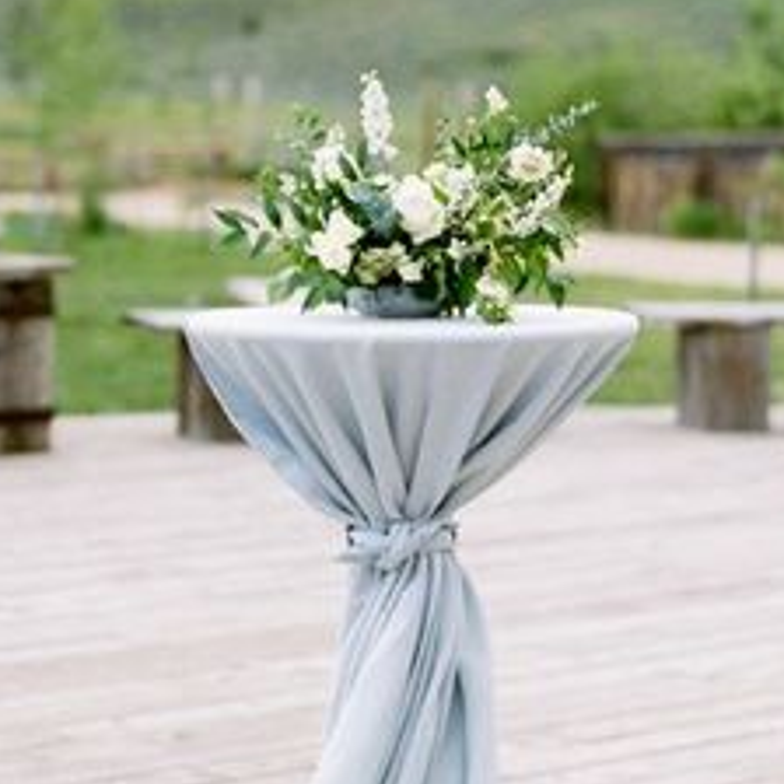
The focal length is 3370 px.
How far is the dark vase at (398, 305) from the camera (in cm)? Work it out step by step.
Edge pixels: (344, 306), (439, 306)
Actual span ≈ 11.6 cm
Apparent span = 439 − 344 = 95 px
Depth = focal length × actual span ÷ apparent span = 3370 × 11.6 ÷ 95 = 411.5 cm
